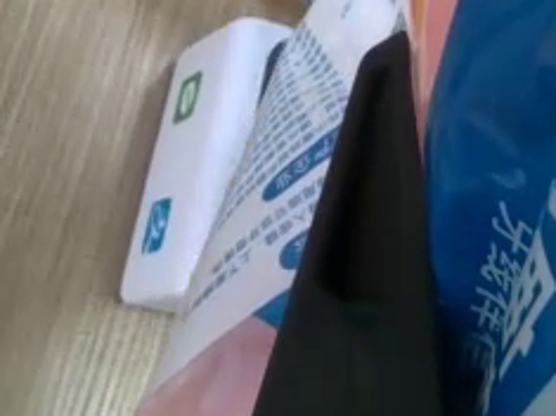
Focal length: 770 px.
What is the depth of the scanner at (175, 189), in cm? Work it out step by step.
True size ≈ 9.7 cm
Edge pixels: (130, 302), (246, 18)
Apparent size = √((246 − 130)² + (302 − 18)²) = 307 px
Depth = focal length × true size / apparent size = 770 × 9.7 / 307 = 24.3 cm
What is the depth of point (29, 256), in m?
0.240
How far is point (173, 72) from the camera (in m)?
0.280
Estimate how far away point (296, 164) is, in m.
0.122
